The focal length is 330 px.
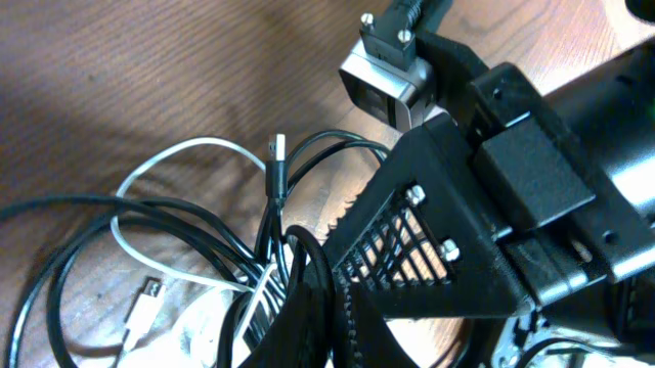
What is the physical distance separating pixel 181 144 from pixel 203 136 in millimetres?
13

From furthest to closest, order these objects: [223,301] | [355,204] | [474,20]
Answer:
[474,20]
[223,301]
[355,204]

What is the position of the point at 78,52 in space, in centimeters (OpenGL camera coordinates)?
(-12.4, 6.5, -16.2)

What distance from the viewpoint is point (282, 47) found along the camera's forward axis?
226 millimetres

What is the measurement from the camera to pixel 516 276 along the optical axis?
0.303 ft

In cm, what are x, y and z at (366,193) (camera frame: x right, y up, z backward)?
(1.3, -0.3, -12.1)

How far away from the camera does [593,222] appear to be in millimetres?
81

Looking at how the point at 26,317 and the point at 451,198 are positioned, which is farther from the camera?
the point at 26,317

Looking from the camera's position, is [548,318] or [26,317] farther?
[548,318]

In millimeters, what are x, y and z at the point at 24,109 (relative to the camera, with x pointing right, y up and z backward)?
(-139, 34, -149)

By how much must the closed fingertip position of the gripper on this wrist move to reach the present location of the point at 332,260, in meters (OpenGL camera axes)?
(0.002, 0.005, -0.029)

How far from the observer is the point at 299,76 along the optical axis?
0.759ft

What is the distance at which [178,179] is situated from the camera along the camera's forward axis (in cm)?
18.2

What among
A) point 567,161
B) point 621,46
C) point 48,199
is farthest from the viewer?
point 621,46

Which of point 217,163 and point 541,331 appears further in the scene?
point 541,331

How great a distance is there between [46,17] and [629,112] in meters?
0.24

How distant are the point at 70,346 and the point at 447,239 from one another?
171mm

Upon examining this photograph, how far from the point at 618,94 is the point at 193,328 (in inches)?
8.28

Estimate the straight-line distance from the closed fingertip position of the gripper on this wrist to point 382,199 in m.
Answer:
0.04

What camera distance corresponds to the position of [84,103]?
16.2 cm

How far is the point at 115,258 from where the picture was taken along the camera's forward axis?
16.2cm

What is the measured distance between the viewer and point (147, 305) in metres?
0.17

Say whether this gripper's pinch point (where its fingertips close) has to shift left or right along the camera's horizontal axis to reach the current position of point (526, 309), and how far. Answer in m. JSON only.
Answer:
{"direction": "right", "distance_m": 0.055}

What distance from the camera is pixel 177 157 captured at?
0.600 feet

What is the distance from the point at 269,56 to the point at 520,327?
0.30 meters

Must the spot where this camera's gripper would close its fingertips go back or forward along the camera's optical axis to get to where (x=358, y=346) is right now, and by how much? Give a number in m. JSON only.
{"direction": "back", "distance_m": 0.033}

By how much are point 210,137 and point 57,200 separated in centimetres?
7.8
